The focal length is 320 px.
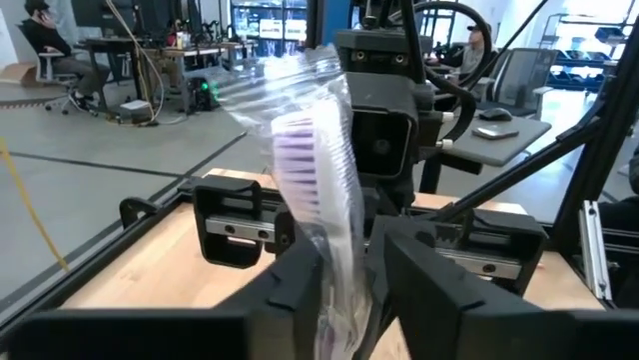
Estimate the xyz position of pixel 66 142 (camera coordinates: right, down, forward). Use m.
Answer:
(-2.716, -0.432, 3.401)

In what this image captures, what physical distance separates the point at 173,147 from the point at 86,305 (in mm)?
3327

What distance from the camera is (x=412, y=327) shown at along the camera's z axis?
0.272 feet

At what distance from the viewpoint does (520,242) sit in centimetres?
16.2

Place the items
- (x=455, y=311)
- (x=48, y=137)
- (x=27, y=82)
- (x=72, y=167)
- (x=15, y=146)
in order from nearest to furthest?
(x=455, y=311) → (x=72, y=167) → (x=15, y=146) → (x=48, y=137) → (x=27, y=82)

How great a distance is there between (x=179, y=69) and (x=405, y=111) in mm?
4990

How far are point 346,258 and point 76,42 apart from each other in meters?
5.27

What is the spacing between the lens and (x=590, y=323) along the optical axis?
0.04 m

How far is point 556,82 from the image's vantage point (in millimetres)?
4082

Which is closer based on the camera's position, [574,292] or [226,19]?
[574,292]

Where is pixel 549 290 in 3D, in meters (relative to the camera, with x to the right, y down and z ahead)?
(0.339, 0.160, 0.477)

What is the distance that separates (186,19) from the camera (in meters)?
4.77

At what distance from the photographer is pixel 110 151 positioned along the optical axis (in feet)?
10.65

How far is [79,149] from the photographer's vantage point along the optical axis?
3251 mm

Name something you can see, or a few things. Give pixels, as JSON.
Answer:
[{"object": "clear wrapper", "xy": [319, 171]}]

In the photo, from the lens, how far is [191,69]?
15.808 ft

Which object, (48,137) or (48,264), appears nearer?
(48,264)

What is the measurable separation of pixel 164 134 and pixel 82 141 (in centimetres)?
81.3
